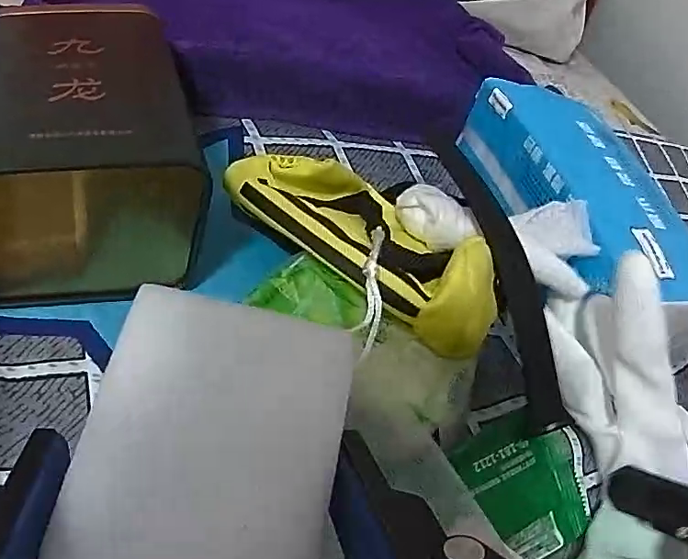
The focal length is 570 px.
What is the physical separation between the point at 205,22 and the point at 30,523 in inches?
13.57

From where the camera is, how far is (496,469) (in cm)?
18.2

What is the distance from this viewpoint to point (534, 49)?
1.771ft

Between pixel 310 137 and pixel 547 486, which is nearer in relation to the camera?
pixel 547 486

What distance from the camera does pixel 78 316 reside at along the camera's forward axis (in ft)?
0.59

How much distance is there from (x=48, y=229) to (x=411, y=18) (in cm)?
38.2

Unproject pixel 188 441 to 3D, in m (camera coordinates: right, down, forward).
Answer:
(-0.028, 0.031, 0.100)

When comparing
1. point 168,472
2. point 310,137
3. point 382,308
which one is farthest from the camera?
point 310,137

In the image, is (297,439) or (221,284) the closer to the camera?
(297,439)

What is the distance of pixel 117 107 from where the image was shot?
0.16m

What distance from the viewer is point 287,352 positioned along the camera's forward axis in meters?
0.12

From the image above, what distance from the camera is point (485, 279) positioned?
7.54 inches

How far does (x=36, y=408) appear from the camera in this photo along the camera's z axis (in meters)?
0.15

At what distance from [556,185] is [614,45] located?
632 millimetres

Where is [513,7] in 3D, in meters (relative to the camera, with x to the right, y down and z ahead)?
(0.181, -0.261, 0.496)

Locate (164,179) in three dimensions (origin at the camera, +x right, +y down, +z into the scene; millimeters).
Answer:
(-51, -30, 157)

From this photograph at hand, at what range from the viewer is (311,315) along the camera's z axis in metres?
0.18

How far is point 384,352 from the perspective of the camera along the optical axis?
0.587 ft

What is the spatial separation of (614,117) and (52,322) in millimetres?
529

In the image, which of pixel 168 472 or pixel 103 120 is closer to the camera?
pixel 168 472

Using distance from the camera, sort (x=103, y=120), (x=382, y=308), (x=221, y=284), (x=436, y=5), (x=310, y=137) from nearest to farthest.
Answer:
(x=103, y=120)
(x=382, y=308)
(x=221, y=284)
(x=310, y=137)
(x=436, y=5)

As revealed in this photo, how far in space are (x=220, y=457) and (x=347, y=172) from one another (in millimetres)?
157

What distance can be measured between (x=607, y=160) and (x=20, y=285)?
27.2 centimetres
